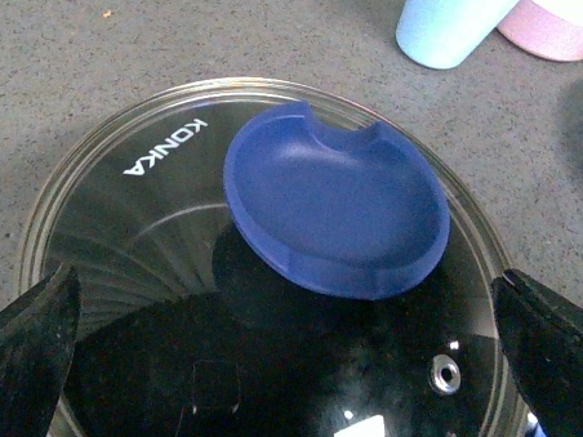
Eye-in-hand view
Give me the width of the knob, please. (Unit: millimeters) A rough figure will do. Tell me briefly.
Just about 58 mm.
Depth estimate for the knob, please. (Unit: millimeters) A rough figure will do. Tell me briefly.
Looks like 138 mm.
